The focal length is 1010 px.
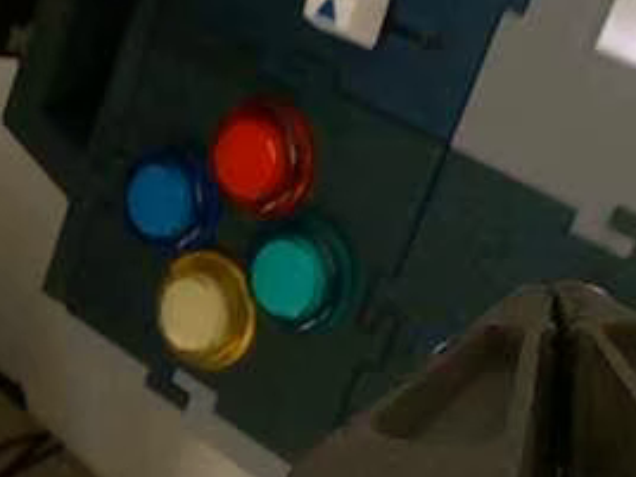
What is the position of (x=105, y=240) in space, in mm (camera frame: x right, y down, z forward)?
(-62, 0, 321)

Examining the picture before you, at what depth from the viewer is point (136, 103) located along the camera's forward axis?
1.018ft

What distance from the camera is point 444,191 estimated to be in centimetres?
25.8

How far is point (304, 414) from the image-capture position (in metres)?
0.287

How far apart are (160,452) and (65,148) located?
0.150 m

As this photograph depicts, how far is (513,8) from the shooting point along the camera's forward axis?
24.3 cm

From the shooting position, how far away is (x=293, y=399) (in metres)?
0.288

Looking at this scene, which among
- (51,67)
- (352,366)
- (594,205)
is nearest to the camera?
(594,205)

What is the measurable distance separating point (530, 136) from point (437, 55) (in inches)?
1.28

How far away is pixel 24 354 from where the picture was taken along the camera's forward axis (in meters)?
0.464

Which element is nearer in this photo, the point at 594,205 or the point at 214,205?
the point at 594,205

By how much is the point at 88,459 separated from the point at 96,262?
6.05 inches

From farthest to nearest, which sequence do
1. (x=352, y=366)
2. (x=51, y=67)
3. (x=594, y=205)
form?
(x=51, y=67)
(x=352, y=366)
(x=594, y=205)

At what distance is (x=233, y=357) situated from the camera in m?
0.296

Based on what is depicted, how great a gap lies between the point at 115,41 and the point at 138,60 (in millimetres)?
13

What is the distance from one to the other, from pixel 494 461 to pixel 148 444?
35.8 centimetres

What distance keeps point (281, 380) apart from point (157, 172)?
68 mm

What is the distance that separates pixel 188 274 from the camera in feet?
0.975

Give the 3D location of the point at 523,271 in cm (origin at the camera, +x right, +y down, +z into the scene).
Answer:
(5.1, 0.8, 24.8)

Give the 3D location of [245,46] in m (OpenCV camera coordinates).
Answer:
(-0.019, -0.054, 0.287)

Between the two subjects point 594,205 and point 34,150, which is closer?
point 594,205

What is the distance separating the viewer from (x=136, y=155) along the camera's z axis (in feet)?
1.023
